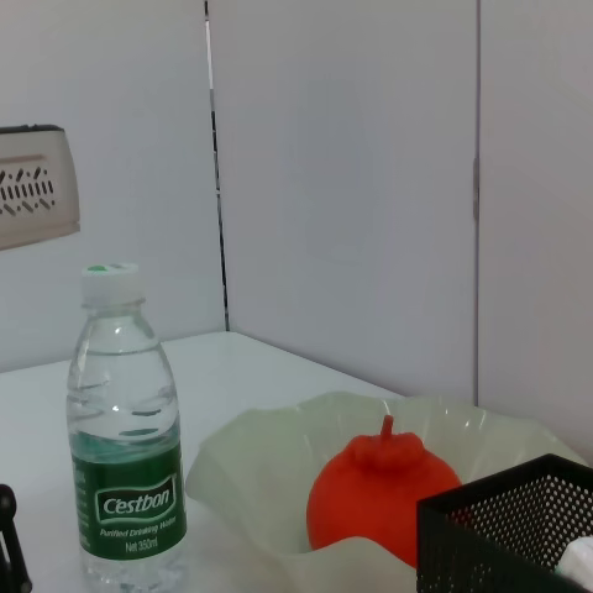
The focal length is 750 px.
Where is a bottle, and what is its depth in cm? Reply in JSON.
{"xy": [125, 437], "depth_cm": 38.2}
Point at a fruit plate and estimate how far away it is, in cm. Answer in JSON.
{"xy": [253, 472], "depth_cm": 47.9}
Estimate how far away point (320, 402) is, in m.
0.53
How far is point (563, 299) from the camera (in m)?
0.55
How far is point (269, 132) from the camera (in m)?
0.84
